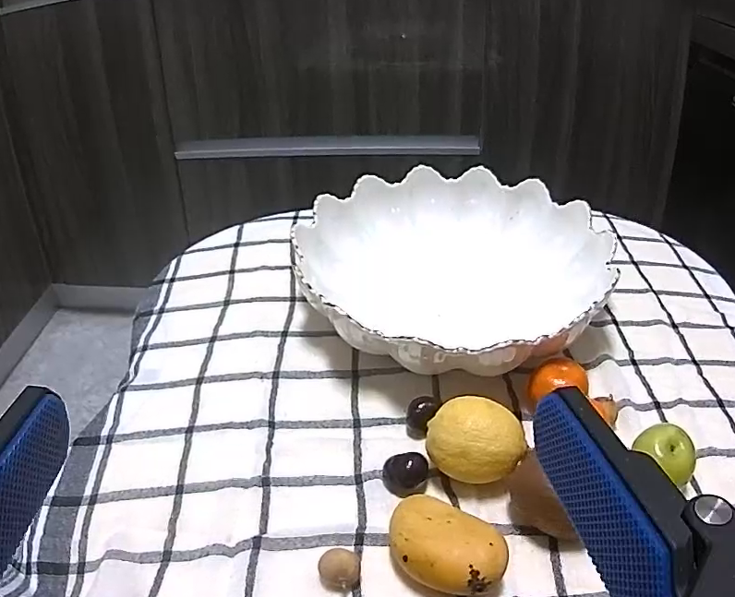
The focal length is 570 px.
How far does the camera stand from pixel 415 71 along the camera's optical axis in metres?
0.94

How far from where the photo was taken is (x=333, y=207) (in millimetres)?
550

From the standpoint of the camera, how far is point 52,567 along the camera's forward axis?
0.28 m

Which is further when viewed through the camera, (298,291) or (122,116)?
(122,116)

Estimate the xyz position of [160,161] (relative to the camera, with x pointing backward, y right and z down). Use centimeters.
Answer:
(-104.7, -41.0, -26.8)

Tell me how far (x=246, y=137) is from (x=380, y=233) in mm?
560

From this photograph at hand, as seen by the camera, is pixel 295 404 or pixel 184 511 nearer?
pixel 184 511

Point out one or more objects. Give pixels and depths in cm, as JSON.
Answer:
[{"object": "mango", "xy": [449, 544], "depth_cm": 27.8}, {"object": "lemon", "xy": [475, 438], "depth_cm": 32.9}, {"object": "bowl", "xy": [456, 268], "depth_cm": 56.2}]

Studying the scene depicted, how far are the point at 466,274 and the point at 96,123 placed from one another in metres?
0.84

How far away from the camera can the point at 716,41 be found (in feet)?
2.47

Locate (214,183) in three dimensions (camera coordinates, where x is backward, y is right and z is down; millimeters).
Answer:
(-1073, -301, -226)

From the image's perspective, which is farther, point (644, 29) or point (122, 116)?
point (122, 116)

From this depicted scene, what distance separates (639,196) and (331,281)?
844 mm

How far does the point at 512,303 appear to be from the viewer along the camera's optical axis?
0.51m

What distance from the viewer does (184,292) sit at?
1.740ft

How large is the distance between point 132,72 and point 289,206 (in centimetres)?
40.6

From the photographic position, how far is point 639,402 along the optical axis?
0.40 metres

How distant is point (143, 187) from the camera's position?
3.544 ft
